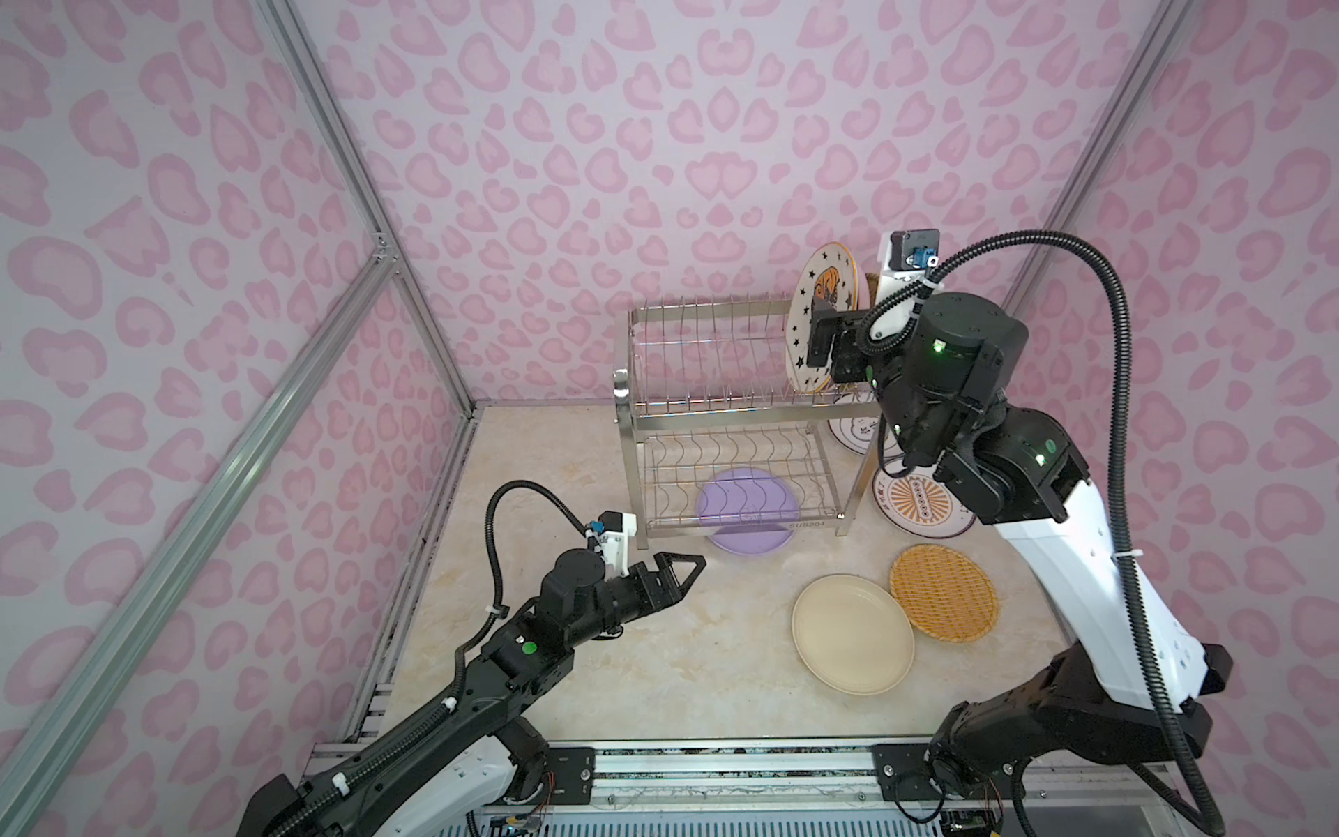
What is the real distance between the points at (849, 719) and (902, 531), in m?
0.354
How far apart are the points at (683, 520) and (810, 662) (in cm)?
32.3
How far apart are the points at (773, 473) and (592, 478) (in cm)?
37.5
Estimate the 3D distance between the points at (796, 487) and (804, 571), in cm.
16.7
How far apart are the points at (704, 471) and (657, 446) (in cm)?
11.7
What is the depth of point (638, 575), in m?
0.658
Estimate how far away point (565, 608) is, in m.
0.568
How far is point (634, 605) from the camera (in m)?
0.665
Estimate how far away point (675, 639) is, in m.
0.879
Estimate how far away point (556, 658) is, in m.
0.572
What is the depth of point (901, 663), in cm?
83.6
